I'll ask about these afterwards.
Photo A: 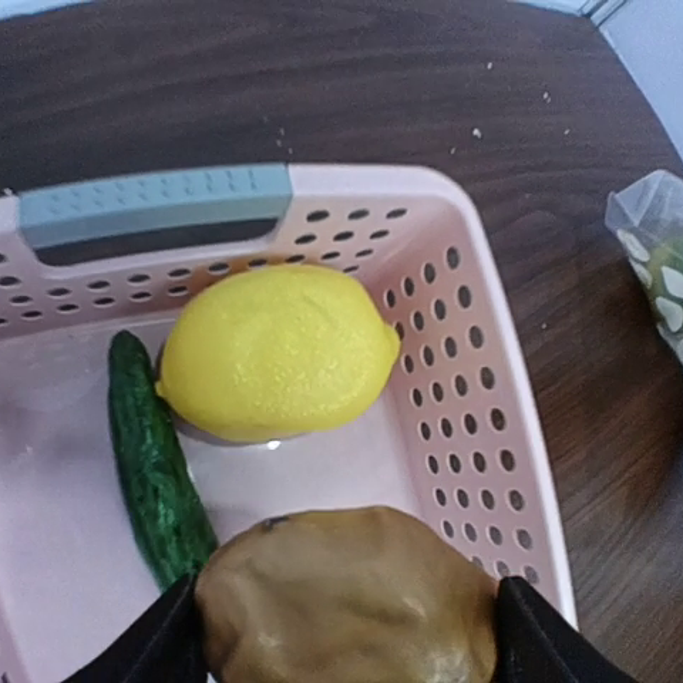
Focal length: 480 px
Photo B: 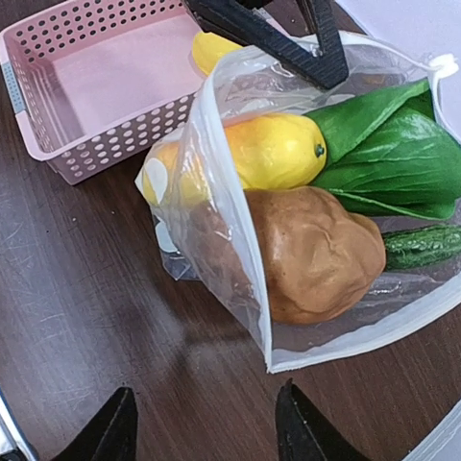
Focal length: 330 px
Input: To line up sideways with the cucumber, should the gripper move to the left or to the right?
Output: Right.
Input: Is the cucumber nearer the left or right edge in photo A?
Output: Left.
